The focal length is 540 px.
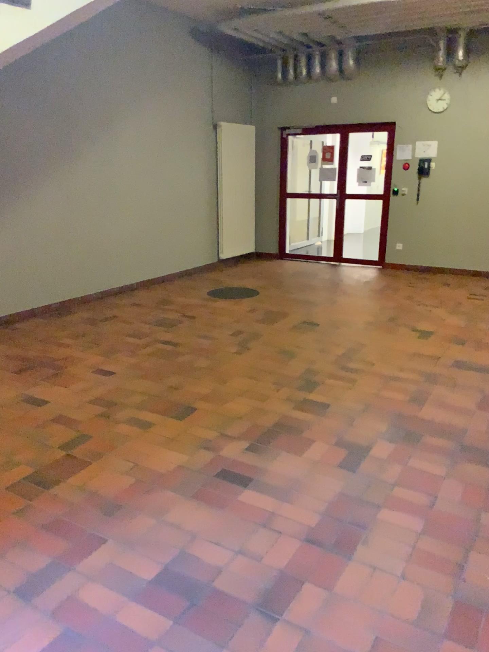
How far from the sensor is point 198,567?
2.11 metres

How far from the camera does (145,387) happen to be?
385cm

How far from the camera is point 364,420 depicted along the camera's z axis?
11.0ft

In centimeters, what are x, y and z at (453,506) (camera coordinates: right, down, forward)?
(97, 87, 250)

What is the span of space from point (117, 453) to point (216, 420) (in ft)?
2.19

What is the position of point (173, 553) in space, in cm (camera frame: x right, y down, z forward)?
(-29, 95, 220)

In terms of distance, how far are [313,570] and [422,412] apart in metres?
1.66

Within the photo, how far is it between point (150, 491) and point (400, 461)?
1.32 m

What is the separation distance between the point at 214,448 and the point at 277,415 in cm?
58

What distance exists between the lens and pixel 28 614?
1.90 meters

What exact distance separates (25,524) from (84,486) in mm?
342

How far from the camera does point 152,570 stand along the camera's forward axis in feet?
6.89

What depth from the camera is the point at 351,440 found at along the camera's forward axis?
3.11 m

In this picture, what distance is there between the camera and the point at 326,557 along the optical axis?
2.17 meters

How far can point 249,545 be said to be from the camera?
2242mm

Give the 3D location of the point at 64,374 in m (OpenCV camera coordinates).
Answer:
(-1.36, 0.42, 4.08)

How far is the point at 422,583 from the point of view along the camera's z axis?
2.05 m

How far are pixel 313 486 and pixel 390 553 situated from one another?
54cm
